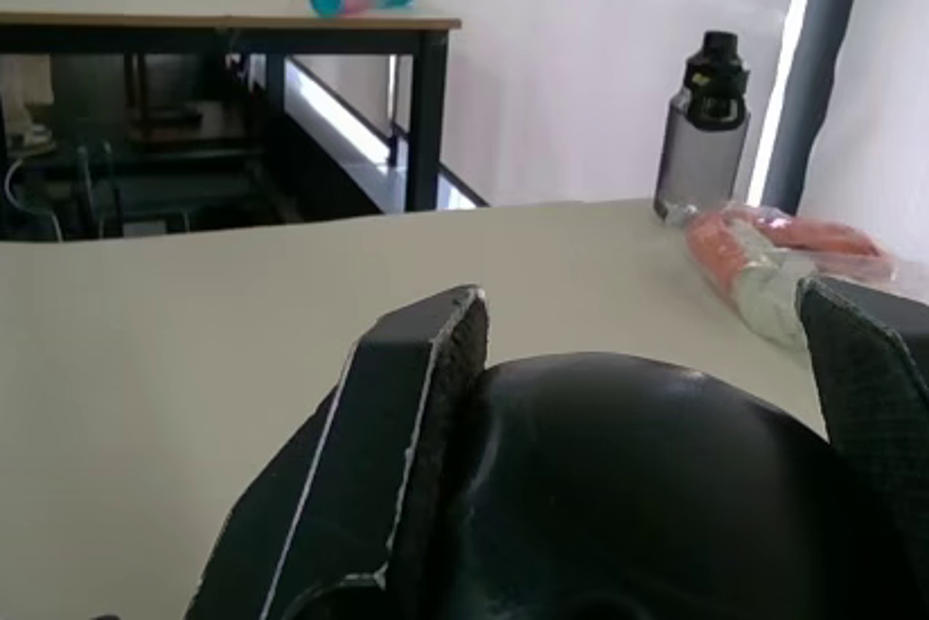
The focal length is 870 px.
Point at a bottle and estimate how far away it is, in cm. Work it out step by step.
Pixel: (704, 138)
Endpoints: (669, 121), (744, 134)
Apparent size = sqrt((744 - 669)^2 + (134 - 121)^2) = 76 px
Actual size: about 8.2 cm
Distance from the camera = focal length * actual size / apparent size = 870 * 8.2 / 76 = 93.9 cm
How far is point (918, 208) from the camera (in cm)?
100.8
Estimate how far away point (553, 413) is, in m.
0.08
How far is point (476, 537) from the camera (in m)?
0.07
